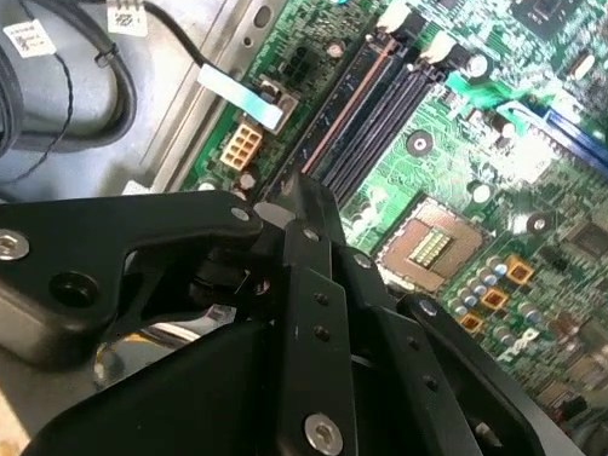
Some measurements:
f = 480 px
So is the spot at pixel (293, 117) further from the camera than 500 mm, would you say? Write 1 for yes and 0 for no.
0
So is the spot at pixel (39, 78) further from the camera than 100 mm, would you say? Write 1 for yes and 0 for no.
1
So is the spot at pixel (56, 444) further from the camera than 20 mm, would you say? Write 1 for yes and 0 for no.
1
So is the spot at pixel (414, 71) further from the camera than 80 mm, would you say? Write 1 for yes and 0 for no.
1
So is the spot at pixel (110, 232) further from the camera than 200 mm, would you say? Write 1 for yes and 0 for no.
0
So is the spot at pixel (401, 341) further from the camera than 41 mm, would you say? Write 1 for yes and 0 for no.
1
